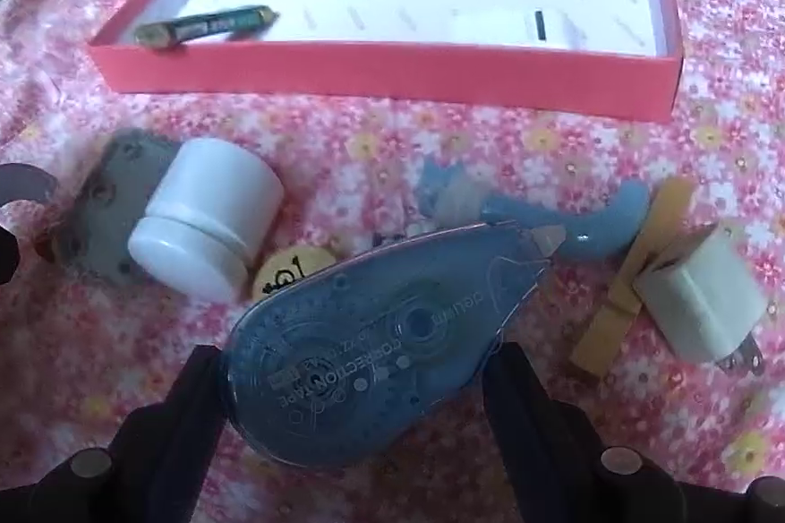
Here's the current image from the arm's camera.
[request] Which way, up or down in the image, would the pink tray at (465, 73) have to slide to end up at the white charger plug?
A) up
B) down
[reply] B) down
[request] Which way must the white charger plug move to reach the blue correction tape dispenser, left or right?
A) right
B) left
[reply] B) left
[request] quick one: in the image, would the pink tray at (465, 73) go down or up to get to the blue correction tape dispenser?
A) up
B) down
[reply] B) down
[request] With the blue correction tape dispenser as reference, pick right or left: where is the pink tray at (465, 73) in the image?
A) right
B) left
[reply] A) right
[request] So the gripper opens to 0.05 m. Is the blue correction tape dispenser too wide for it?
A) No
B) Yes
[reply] A) No
